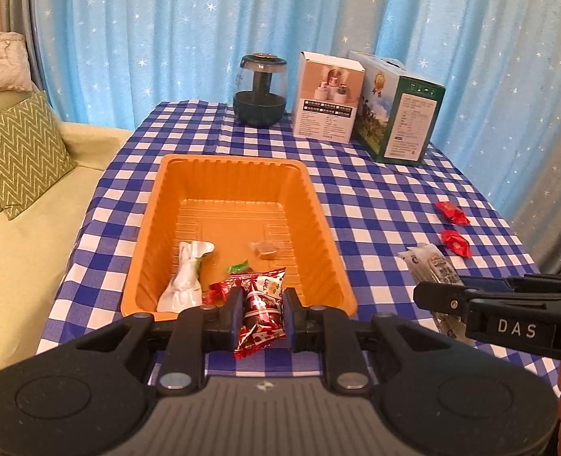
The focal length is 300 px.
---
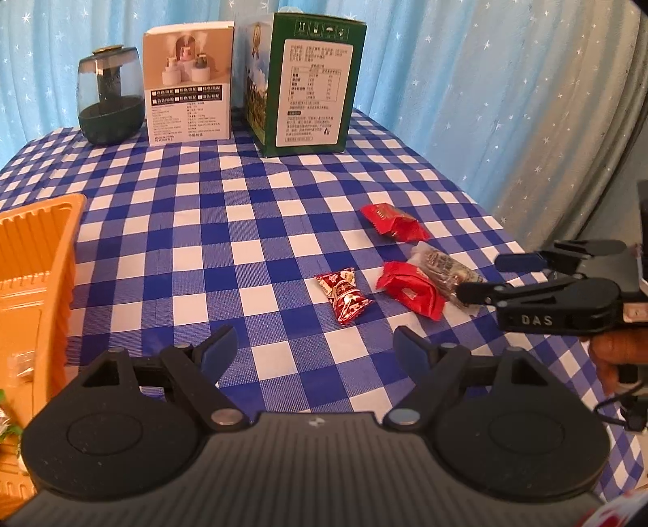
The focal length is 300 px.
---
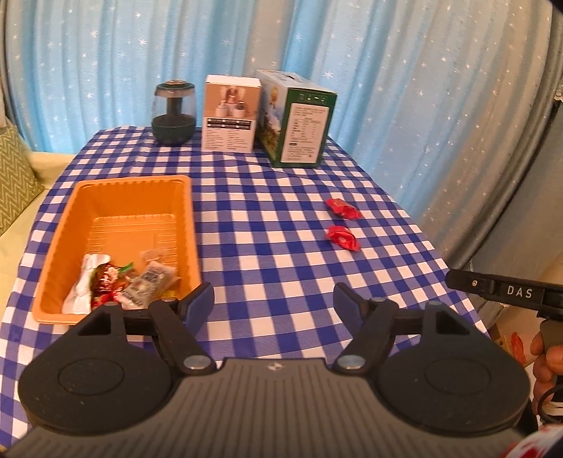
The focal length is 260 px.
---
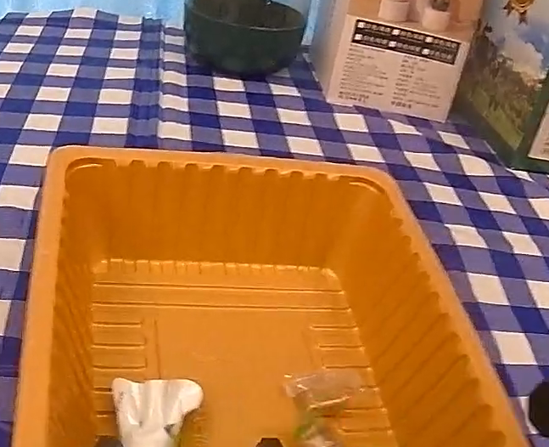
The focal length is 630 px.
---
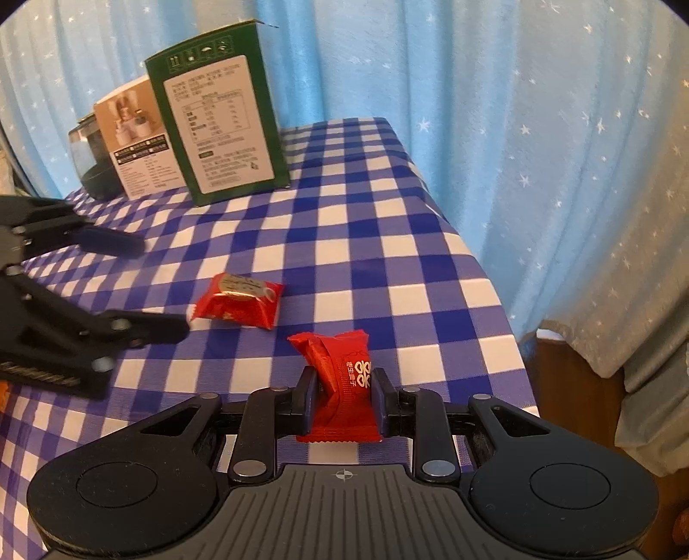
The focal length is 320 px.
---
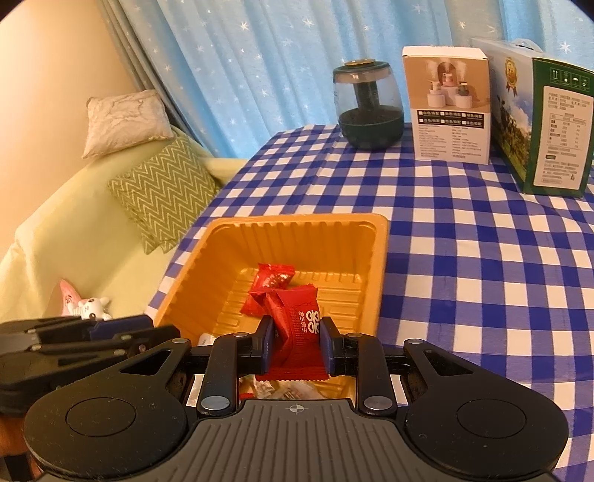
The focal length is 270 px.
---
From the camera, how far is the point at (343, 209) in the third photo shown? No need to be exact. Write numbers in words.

fifty-two centimetres

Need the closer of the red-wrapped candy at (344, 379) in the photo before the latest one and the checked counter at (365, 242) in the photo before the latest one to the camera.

the red-wrapped candy

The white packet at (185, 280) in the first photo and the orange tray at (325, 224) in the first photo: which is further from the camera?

the orange tray

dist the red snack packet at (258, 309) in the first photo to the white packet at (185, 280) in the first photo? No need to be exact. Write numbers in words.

nineteen centimetres

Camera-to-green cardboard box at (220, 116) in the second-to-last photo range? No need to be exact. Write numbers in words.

twenty-nine centimetres

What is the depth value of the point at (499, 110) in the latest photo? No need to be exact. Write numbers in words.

thirty-two centimetres

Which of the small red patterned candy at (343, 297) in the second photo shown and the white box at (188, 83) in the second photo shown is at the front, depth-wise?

the small red patterned candy

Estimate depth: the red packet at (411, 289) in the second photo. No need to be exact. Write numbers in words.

twenty-five centimetres

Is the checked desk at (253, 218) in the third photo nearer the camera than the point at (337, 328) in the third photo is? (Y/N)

N

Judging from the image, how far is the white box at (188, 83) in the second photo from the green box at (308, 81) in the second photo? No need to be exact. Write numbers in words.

eighteen centimetres

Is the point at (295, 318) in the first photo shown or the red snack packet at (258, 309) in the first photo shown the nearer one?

the point at (295, 318) in the first photo shown

